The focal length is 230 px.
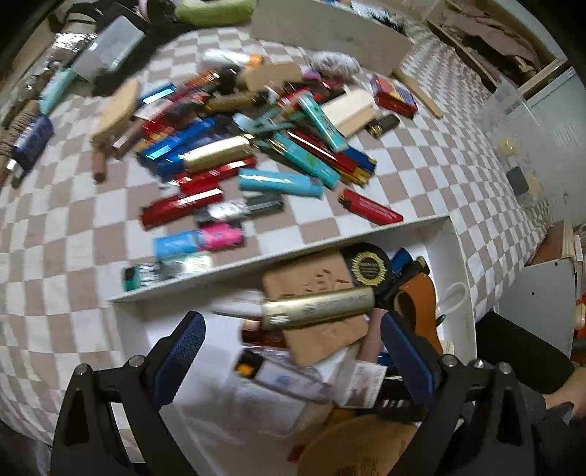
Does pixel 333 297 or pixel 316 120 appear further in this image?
pixel 316 120

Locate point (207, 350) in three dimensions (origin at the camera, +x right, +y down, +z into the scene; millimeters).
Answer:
(-66, 78, 157)

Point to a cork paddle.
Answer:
(113,113)

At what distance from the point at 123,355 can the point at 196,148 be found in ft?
0.591

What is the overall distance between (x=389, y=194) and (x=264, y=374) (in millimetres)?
229

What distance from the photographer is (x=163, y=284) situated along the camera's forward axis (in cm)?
11.5

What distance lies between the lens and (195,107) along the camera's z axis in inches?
7.40

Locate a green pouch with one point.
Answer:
(212,11)

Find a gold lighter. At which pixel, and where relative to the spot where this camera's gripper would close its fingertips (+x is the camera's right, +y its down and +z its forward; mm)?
(318, 305), offset (19, 2, 16)

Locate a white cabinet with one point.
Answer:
(542, 121)

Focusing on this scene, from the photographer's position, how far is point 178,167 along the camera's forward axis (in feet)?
0.603

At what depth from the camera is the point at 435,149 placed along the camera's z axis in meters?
0.299

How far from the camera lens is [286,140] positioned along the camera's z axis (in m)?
0.210

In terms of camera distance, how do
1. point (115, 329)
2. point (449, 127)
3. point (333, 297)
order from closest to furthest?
point (115, 329), point (333, 297), point (449, 127)

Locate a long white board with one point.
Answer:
(329, 29)

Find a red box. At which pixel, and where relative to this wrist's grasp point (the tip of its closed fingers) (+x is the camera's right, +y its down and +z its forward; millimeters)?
(393, 95), offset (175, -299, 156)

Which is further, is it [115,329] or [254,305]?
[254,305]

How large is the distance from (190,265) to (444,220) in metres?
0.252

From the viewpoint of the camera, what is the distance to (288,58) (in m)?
0.270

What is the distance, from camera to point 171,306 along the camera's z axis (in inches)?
6.11

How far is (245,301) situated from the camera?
16.3 cm

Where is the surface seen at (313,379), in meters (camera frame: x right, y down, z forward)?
(0.017, 0.095, 0.148)

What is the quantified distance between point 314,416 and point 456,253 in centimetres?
21.4
